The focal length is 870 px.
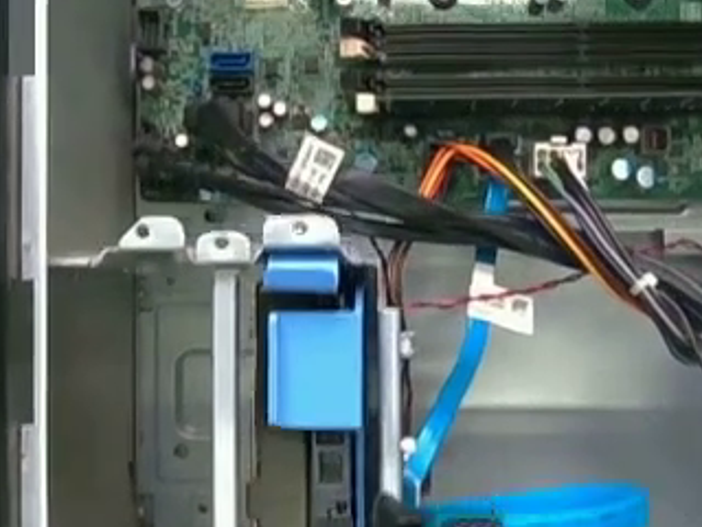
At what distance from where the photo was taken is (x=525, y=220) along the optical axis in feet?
0.97

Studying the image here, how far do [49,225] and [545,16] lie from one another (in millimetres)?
219

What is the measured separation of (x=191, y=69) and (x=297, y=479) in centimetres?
19.0

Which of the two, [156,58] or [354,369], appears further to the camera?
[156,58]

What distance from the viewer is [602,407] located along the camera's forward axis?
1.169 ft

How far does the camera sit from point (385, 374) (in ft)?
0.69

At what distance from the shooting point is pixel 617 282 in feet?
0.93

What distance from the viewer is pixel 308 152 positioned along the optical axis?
10.52 inches

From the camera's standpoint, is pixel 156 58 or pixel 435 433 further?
pixel 156 58

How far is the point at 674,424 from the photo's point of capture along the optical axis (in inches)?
13.99

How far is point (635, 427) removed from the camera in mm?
356

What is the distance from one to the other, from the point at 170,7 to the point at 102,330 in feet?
0.42

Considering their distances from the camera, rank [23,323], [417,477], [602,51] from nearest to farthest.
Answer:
[23,323], [417,477], [602,51]

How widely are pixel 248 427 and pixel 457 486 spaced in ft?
0.56

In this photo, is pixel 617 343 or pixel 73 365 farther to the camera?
pixel 617 343

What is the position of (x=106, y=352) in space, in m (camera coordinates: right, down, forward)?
(-0.089, 0.032, 0.317)

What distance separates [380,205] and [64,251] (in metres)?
0.10

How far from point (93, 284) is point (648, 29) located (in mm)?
225

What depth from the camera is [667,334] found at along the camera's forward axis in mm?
286

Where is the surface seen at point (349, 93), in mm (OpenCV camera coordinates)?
(0, -66, 334)

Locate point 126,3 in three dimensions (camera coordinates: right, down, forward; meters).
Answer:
(-0.085, -0.098, 0.323)

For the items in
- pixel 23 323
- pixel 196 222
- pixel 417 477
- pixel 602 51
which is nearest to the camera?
pixel 23 323

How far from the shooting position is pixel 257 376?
20.5 centimetres
